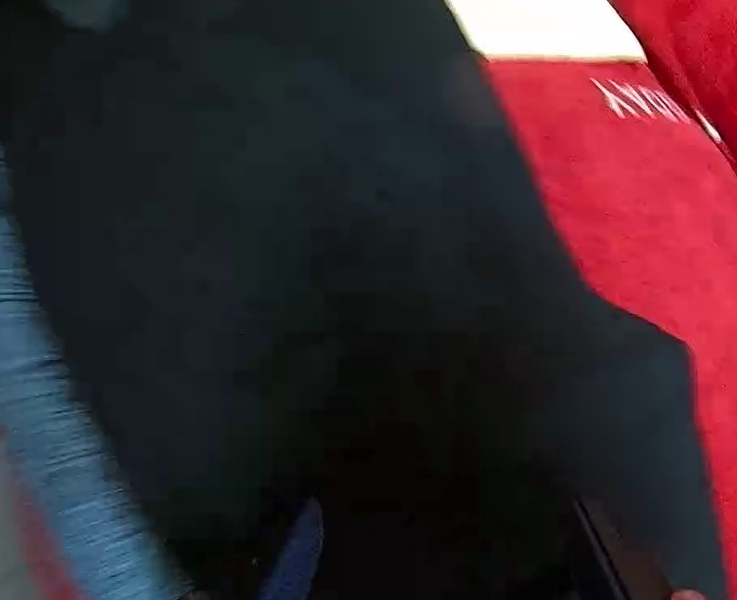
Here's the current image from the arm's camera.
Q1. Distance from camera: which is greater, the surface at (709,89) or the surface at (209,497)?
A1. The surface at (709,89).

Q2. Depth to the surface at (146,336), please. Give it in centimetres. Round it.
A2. The depth is 11 cm.

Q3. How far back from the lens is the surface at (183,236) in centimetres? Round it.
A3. Close to 13 cm.

